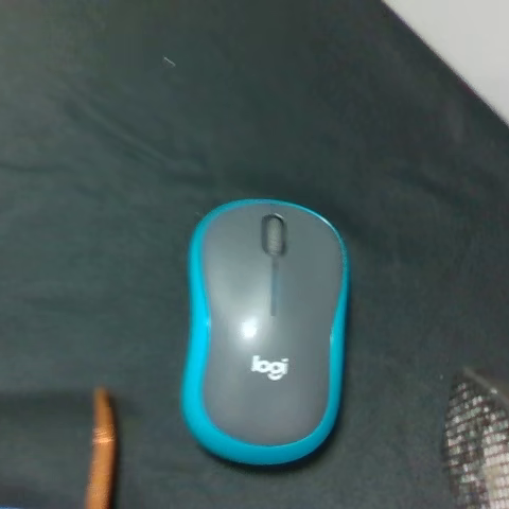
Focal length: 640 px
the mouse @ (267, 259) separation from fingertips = 0.108 meters
